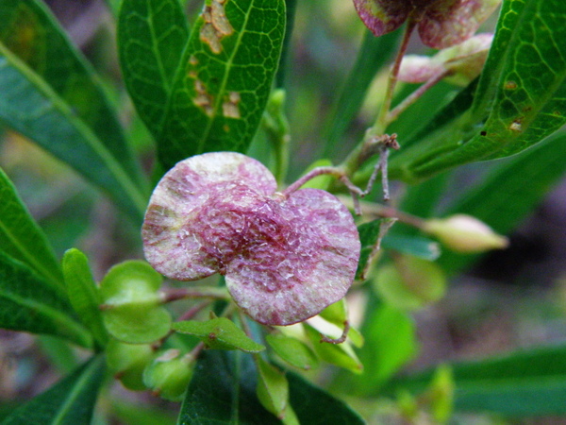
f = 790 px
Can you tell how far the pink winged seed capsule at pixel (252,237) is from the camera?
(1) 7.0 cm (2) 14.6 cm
1
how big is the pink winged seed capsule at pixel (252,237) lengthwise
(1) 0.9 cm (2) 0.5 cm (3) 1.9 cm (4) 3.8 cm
3
